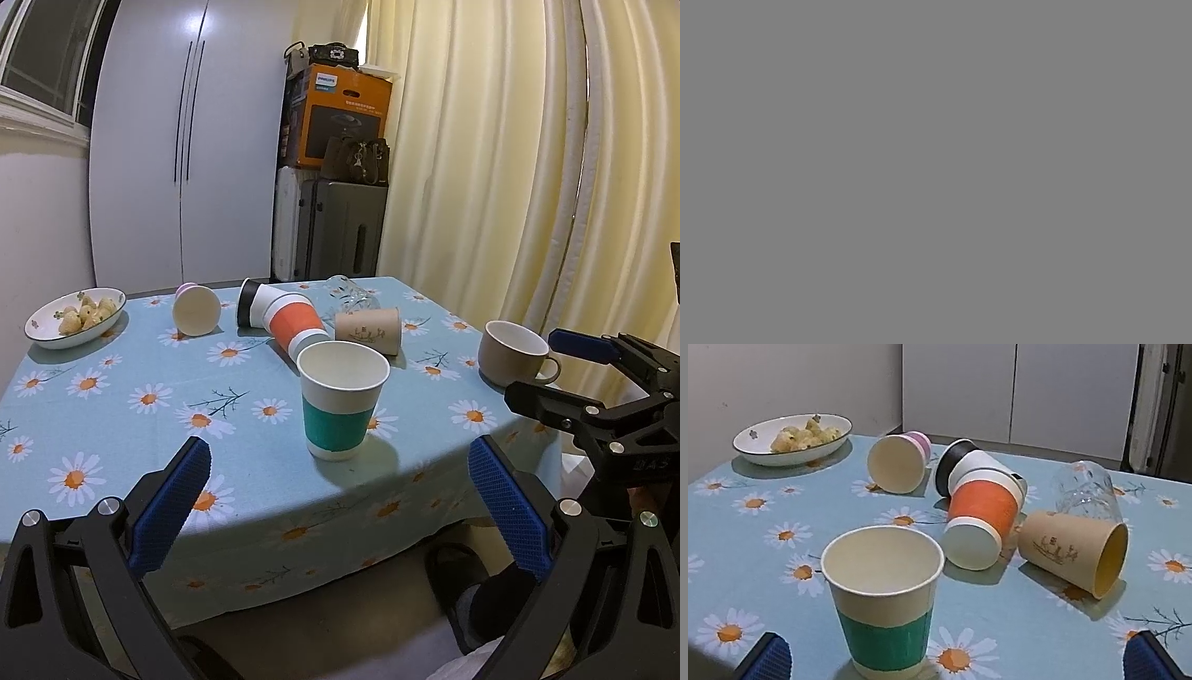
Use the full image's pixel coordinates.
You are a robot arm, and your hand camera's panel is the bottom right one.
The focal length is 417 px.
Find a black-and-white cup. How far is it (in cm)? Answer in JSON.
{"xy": [966, 465], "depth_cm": 45.9}
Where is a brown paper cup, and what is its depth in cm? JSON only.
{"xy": [1073, 551], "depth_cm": 33.9}
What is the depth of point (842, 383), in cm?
138.4
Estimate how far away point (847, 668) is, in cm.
28.1
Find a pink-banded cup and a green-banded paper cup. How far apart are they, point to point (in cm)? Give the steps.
Pink-banded cup: pixel (899, 459), depth ≈ 51.0 cm
Green-banded paper cup: pixel (883, 600), depth ≈ 22.2 cm
Offset in the image plane ≈ 12.5 cm
Depth offset = 51.0 − 22.2 = 28.8 cm
Straight-line distance = √(offset in the image plane² + depth offset²) = √(12.5² + 28.8²) = 31.4 cm
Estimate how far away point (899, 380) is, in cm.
181.4
